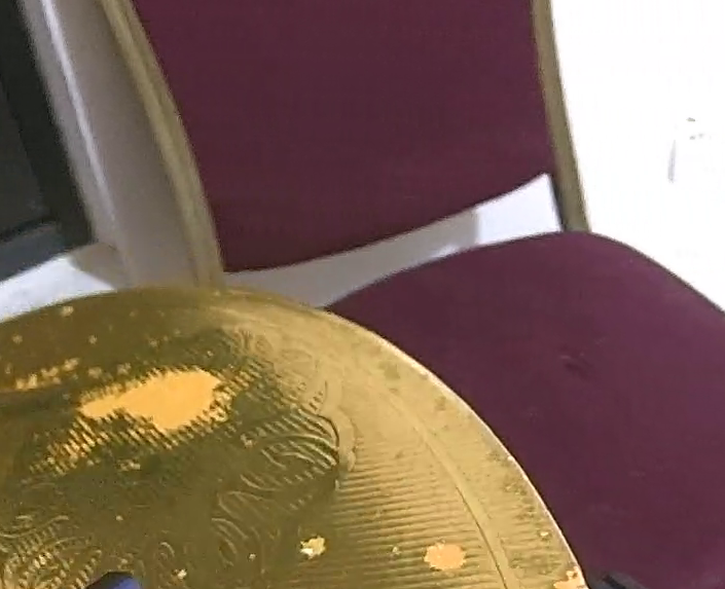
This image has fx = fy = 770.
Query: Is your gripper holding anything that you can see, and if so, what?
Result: Nothing that can be clearly seen
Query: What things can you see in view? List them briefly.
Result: Patterned gold round surface, maroon chair, white wall, dark-panelled object at left
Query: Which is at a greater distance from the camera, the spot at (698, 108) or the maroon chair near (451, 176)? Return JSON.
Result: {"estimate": "spot at (698, 108)"}
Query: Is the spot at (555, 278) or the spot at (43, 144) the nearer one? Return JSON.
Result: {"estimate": "spot at (555, 278)"}
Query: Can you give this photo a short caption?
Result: A worn, gold-coloured round surface with embossed patterns sits in front of a maroon padded chair.
